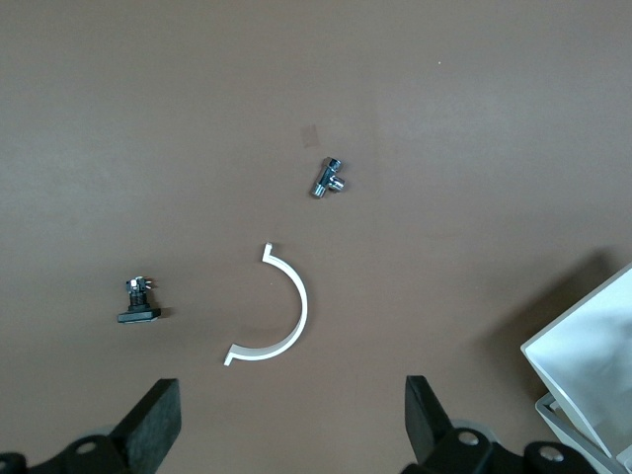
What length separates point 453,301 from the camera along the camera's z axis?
0.599m

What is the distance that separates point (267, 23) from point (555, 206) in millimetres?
507

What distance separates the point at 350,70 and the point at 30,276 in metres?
0.553

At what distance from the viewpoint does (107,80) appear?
526 mm

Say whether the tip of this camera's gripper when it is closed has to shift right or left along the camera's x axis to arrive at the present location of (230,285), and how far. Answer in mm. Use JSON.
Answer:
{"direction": "left", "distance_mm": 123}

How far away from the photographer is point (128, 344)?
0.578 metres

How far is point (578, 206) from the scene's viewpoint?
23.18 inches

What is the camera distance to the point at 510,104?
562 mm

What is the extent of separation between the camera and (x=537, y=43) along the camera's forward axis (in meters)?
0.552

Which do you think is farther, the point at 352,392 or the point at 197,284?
the point at 352,392

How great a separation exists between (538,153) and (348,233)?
1.027ft

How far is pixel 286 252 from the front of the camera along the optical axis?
573mm

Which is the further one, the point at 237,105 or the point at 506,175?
the point at 506,175

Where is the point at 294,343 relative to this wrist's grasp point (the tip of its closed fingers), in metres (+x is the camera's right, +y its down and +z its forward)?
(-0.027, 0.095, 0.428)

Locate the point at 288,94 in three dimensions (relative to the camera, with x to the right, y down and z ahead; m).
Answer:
(-0.043, -0.209, 0.542)

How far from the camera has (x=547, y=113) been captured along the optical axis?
0.567 m

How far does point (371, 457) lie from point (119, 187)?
579mm

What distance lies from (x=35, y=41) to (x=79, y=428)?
1.857 feet

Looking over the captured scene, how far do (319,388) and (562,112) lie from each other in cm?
56.2

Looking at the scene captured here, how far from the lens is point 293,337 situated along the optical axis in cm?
57.5

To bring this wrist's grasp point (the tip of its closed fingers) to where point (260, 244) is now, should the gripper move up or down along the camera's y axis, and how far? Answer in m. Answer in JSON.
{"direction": "up", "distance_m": 0.058}

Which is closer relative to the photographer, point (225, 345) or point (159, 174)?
point (159, 174)

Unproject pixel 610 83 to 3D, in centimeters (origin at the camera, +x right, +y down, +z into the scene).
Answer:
(43.5, -23.5, 56.6)

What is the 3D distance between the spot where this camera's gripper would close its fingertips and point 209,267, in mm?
434

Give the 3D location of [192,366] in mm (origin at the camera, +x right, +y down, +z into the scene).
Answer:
(-196, 194, 588)
